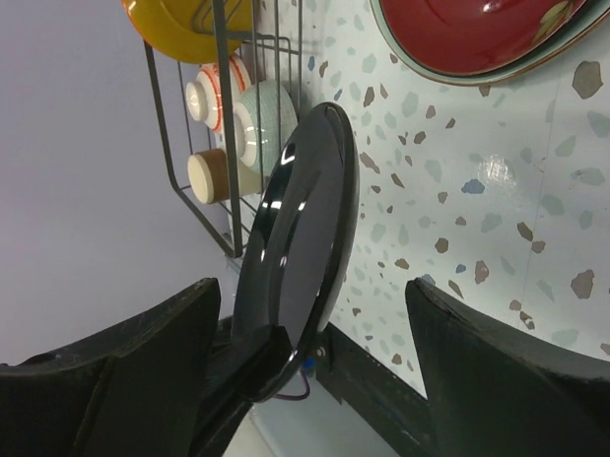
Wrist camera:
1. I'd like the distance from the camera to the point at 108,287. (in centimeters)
Somewhere near 73.3 cm.
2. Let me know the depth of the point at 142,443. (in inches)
3.2 in or so.
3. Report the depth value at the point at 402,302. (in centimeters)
Estimated at 38.6 cm.
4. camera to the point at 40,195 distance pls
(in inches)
25.0 in from the camera.
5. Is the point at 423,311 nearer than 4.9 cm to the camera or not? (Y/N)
N
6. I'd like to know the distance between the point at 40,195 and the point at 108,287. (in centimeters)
Roughly 20.0 cm.
